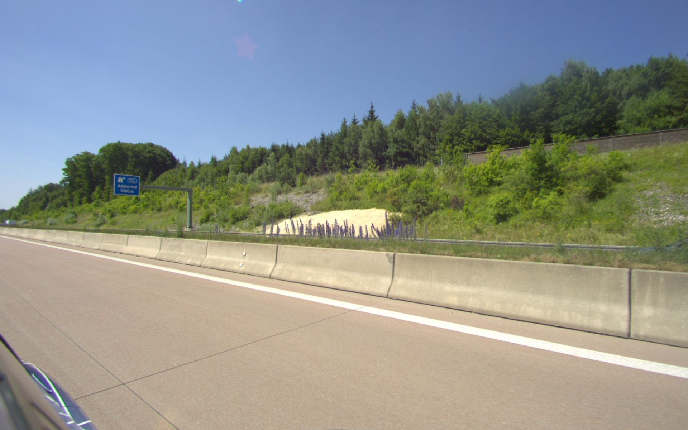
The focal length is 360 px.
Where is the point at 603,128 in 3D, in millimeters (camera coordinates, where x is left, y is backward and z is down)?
(-36895, -49749, -11592)

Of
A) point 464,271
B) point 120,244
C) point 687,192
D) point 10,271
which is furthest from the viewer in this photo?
point 687,192

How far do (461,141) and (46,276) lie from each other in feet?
194

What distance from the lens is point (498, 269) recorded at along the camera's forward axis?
5.50 metres

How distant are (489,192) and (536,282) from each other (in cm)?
3222

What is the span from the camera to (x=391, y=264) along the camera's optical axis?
679 cm

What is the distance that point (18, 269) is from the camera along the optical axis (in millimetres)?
11173

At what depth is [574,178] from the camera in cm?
3088

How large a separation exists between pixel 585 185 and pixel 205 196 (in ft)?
229

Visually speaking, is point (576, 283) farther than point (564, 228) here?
No

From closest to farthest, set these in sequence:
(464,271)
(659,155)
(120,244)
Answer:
(464,271)
(120,244)
(659,155)

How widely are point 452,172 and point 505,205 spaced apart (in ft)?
37.7

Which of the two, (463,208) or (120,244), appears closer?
(120,244)

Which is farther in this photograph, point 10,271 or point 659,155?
point 659,155

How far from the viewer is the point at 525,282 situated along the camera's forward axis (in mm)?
5214

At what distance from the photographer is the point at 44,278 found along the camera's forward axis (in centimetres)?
936

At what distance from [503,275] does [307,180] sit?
5980 centimetres

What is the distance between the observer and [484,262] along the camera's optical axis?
5635 millimetres

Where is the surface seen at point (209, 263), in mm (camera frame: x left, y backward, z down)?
(3949, -10908, 1463)

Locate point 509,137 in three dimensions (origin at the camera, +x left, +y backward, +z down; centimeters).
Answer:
(-2633, -5512, -1146)

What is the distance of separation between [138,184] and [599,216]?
56509mm

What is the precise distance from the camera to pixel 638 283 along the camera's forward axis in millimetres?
4421

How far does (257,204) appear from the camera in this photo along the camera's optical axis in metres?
63.7
